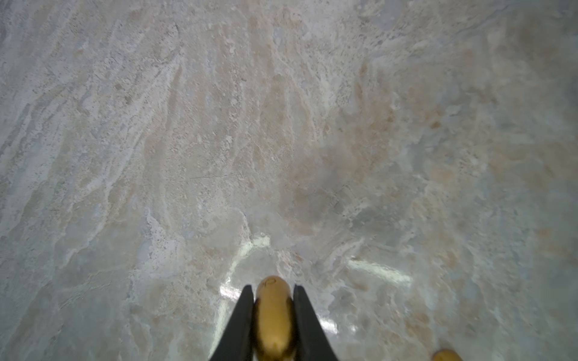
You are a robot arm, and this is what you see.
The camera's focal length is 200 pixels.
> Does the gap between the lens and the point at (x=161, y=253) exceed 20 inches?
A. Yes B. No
B
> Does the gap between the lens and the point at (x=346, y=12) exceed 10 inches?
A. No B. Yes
A
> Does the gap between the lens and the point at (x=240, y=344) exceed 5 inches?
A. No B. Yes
A
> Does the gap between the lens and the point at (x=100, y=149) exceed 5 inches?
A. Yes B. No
A
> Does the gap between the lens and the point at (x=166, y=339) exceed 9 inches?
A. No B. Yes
A
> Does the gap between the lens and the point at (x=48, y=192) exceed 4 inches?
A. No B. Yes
B
